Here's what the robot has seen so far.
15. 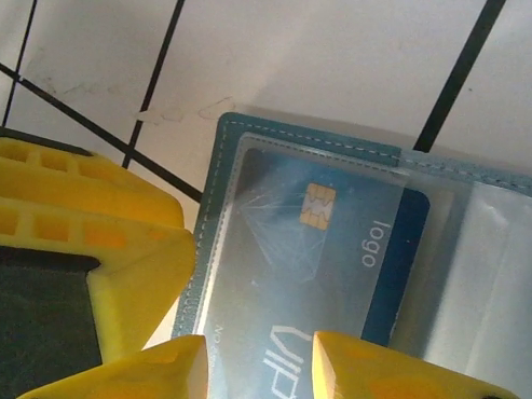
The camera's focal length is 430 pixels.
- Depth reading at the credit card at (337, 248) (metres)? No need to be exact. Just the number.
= 0.11
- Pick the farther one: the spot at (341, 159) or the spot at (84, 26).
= spot at (84, 26)
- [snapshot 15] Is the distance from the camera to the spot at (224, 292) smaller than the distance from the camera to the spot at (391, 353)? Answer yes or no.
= No
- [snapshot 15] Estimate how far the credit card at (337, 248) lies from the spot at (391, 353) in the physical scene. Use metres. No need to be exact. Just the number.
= 0.03
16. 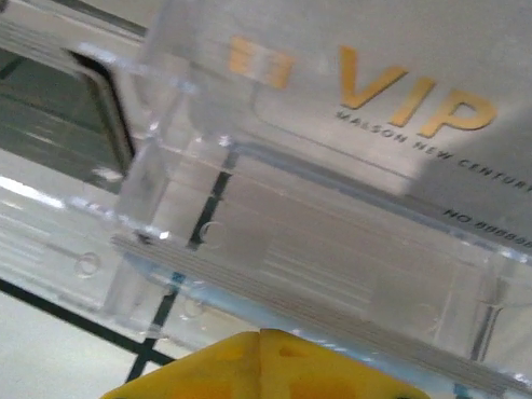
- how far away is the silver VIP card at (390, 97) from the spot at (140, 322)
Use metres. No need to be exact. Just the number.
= 0.10
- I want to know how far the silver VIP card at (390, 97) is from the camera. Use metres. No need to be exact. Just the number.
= 0.07
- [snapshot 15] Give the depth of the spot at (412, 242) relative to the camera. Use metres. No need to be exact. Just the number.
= 0.10
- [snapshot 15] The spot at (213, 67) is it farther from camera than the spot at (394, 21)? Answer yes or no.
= Yes
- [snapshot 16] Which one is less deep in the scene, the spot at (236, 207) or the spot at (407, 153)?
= spot at (407, 153)
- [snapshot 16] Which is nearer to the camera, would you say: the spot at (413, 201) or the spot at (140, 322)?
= spot at (413, 201)
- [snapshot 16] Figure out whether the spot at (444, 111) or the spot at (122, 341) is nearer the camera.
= spot at (444, 111)
